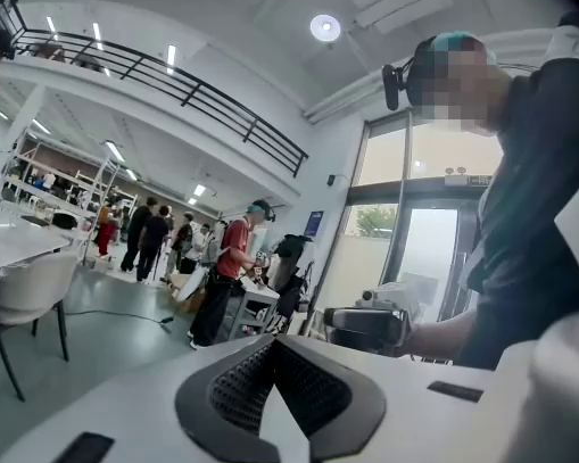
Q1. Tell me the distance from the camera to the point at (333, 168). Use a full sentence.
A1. The camera sees the point at (333, 168) at a depth of 10.1 feet.

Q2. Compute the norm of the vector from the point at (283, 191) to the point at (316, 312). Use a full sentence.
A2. The distance separating the point at (283, 191) and the point at (316, 312) is roughly 7.4 feet.

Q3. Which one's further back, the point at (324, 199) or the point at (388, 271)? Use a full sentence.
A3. Out of the point at (324, 199) and the point at (388, 271), the one further from the camera is the point at (324, 199).

